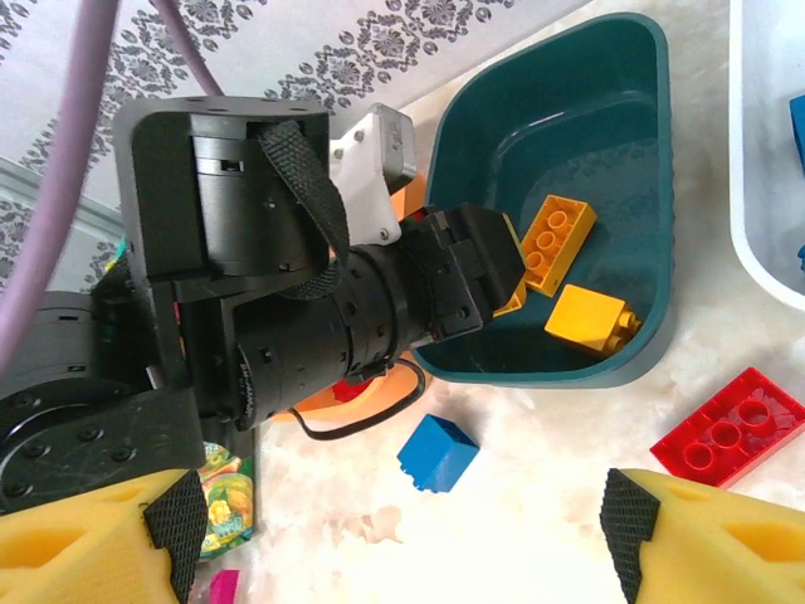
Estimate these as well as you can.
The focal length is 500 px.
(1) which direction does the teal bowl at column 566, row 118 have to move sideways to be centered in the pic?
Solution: Left
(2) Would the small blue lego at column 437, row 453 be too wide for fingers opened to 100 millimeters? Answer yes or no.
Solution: No
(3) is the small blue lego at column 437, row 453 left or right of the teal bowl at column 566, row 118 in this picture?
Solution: Left
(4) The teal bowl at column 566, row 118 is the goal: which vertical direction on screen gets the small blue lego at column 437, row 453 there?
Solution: Up
